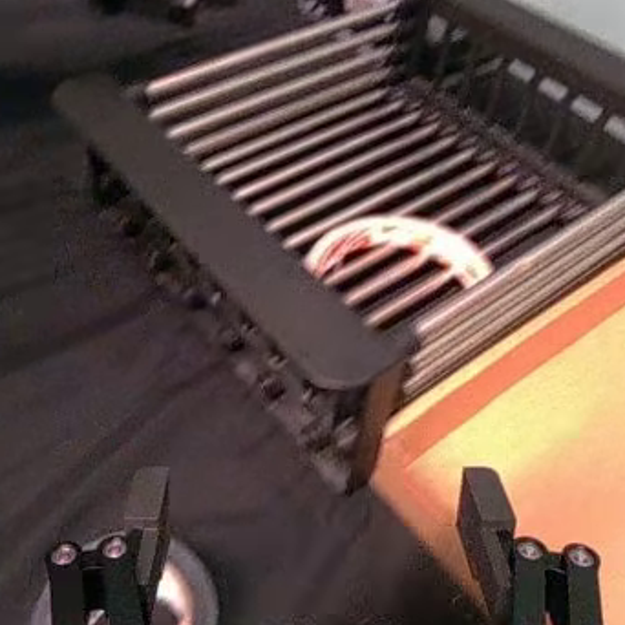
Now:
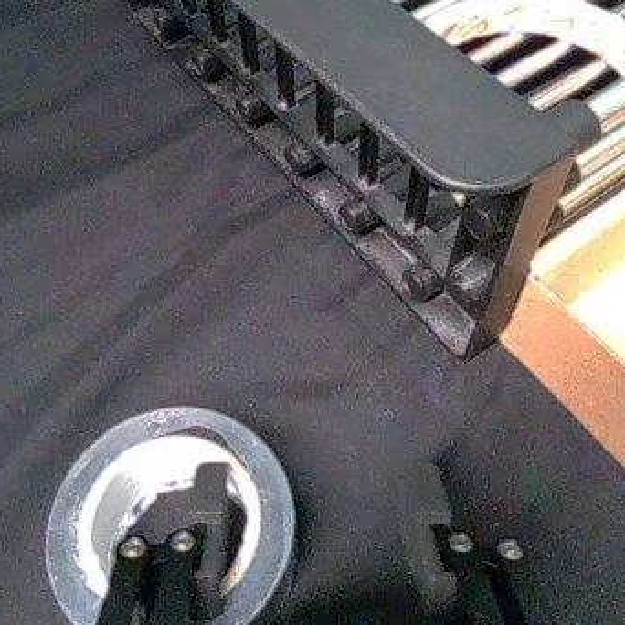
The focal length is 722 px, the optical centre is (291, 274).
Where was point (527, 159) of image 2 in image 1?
[370, 367]
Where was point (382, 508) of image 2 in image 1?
[280, 609]
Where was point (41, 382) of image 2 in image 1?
[21, 513]
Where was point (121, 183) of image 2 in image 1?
[87, 352]
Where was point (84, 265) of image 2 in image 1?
[57, 419]
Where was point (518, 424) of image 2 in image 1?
[380, 545]
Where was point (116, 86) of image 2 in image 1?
[84, 272]
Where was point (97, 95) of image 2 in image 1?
[69, 279]
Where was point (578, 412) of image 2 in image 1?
[422, 535]
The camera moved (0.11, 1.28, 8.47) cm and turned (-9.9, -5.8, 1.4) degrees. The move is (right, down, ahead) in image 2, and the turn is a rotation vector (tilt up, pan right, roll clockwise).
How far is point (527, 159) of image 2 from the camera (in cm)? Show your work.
In image 1: (370, 367)
Lens distortion: small
Corrected for the turn = (370, 367) rotated by (9.9, 5.8, -1.4) degrees = (445, 239)
Disparity in x = 445 - 527 = -82 px
Pixels from centre = 445 - 291 = 154 px
Depth = (focal length * move right - pixels from centre * move ahead) / disparity = (722 * 0.11 - 154 * 8.47) / (-82) = (79.42 - 1304.38) / (-82) = -1224.96 / (-82) = 14.9 cm
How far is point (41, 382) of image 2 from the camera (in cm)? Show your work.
In image 1: (21, 513)
Lens distortion: small
Corrected for the turn = (21, 513) rotated by (9.9, 5.8, -1.4) degrees = (115, 381)
Disparity in x = 115 - 41 = 74 px
Pixels from centre = 115 - 291 = -176 px
Depth = (focal length * move right - pixels from centre * move ahead) / disparity = (722 * 0.11 - (-176) * 8.47) / 74 = (79.42 - (-1490.72)) / 74 = 1570.14 / 74 = 21.2 cm
